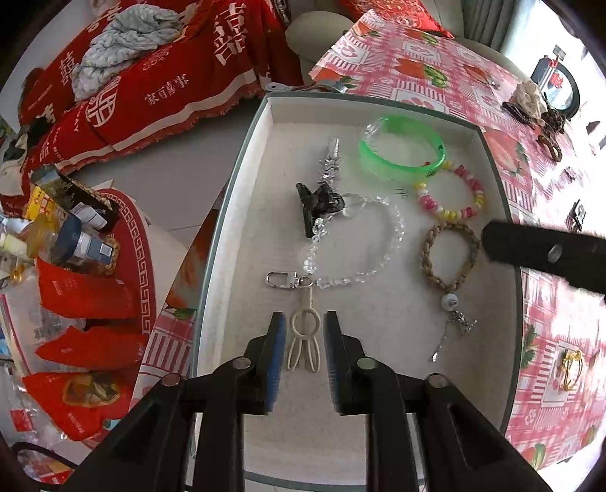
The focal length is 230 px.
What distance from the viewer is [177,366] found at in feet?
0.437

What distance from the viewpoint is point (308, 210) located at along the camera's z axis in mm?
154

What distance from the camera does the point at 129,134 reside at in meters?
0.775

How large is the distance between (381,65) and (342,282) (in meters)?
0.323

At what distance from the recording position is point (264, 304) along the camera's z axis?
15.2cm

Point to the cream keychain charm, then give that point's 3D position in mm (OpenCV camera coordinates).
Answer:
(303,340), at (-1, 52, 142)

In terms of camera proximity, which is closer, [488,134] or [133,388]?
[488,134]

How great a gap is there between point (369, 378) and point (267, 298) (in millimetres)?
96

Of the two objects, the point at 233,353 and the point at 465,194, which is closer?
the point at 233,353

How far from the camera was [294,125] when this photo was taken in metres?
0.196

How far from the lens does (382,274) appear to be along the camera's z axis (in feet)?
0.494

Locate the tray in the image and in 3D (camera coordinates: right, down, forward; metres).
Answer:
(242, 159), at (-0.045, -0.071, 0.153)

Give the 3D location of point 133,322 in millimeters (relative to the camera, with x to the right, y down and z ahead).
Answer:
(-325, 121, 341)

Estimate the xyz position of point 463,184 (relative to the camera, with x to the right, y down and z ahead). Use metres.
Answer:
(0.142, -0.067, 0.167)

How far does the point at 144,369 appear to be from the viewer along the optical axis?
0.115 metres

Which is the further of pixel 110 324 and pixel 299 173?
pixel 110 324

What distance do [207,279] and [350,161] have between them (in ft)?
0.462

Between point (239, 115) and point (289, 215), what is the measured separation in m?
1.033

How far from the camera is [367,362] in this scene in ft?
0.255
